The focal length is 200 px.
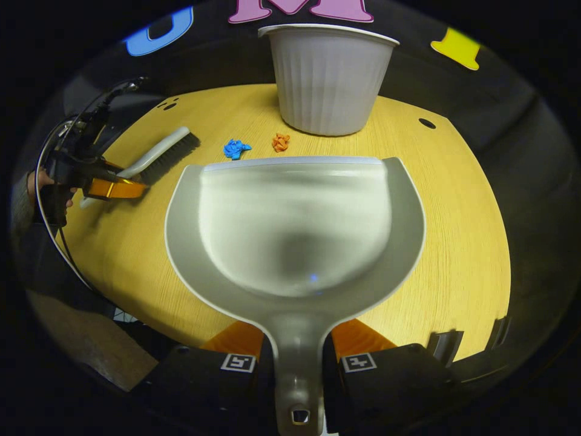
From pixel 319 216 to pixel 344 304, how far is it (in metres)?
0.09

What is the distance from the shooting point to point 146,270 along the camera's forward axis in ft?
0.72

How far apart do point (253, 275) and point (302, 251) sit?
0.05m

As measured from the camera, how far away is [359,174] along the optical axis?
0.553ft

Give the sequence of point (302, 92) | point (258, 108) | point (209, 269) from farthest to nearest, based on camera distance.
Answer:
point (258, 108)
point (302, 92)
point (209, 269)

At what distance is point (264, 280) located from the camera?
0.15 meters

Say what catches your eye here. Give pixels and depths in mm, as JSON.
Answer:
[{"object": "dustpan", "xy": [297, 224], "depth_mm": 171}, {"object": "orange paper scrap", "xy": [279, 142], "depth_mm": 310}, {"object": "garbage bin", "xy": [327, 79], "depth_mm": 215}, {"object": "blue paper scrap", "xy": [235, 148], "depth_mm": 312}]

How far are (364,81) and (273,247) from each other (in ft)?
0.98

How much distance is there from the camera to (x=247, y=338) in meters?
0.09

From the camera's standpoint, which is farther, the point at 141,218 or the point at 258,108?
the point at 258,108

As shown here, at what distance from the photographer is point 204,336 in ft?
0.57

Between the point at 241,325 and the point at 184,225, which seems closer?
the point at 241,325

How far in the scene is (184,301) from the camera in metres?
0.20

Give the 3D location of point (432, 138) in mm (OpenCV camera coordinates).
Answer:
(347, -228, 344)

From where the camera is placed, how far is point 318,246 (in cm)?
16.3

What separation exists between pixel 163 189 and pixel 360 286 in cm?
35.0

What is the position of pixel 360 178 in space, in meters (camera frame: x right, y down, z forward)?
(0.065, -0.042, 0.169)

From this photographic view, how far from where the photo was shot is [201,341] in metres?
0.17
